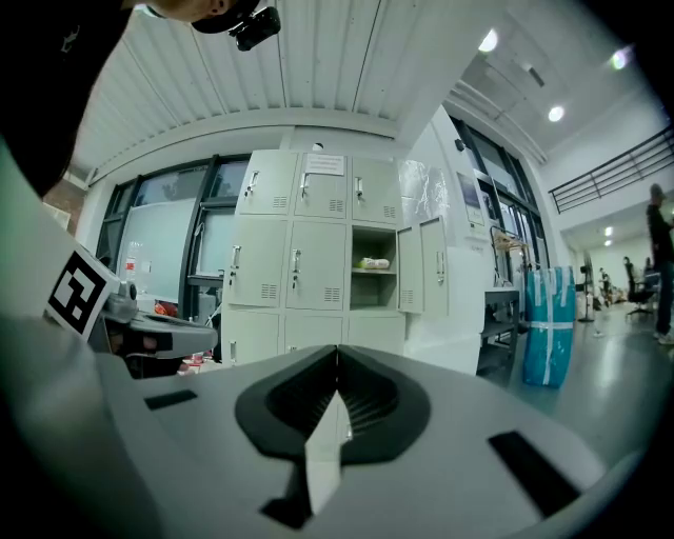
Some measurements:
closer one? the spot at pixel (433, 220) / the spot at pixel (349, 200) spot at pixel (433, 220)
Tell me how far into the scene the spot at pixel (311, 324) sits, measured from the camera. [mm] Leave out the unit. 688
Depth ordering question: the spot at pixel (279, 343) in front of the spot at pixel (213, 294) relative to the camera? Yes
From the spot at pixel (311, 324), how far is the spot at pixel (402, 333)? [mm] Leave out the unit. 458
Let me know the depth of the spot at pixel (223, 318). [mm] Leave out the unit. 635
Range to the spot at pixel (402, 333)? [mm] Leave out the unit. 735
